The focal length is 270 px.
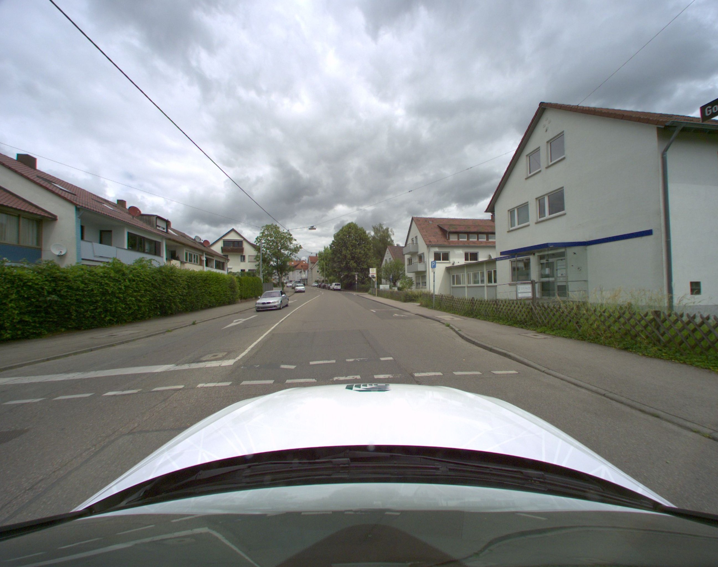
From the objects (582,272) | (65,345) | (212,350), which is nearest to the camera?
(212,350)

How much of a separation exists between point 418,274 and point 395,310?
69.8ft

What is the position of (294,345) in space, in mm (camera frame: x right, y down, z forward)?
(-1812, 1635, 6990)

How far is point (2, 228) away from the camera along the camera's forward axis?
13.3 meters

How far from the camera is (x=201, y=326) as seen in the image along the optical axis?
1241 cm

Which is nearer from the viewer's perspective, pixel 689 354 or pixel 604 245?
pixel 689 354

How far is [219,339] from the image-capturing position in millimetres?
8627

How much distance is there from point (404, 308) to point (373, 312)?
291 cm

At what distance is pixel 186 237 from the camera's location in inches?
1526

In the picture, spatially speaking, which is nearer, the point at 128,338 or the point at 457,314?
the point at 128,338

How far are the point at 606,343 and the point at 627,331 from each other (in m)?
0.47

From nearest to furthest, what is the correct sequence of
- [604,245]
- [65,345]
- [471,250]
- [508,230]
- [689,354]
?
[689,354] → [65,345] → [604,245] → [508,230] → [471,250]

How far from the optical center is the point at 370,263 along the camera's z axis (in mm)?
61279

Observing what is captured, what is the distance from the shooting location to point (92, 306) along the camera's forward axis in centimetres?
1116

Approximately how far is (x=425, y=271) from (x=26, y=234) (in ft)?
107

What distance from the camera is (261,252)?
47.6m

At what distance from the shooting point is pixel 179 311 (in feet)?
55.9

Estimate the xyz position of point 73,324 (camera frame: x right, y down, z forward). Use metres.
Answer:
(-11.60, 1.69, 10.73)

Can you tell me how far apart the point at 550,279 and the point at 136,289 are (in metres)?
18.9

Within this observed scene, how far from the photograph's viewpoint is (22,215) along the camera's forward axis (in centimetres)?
1408

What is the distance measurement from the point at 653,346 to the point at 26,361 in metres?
13.9

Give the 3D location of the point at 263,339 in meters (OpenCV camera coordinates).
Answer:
(-3.02, 1.69, 8.02)

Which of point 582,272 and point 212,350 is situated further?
point 582,272
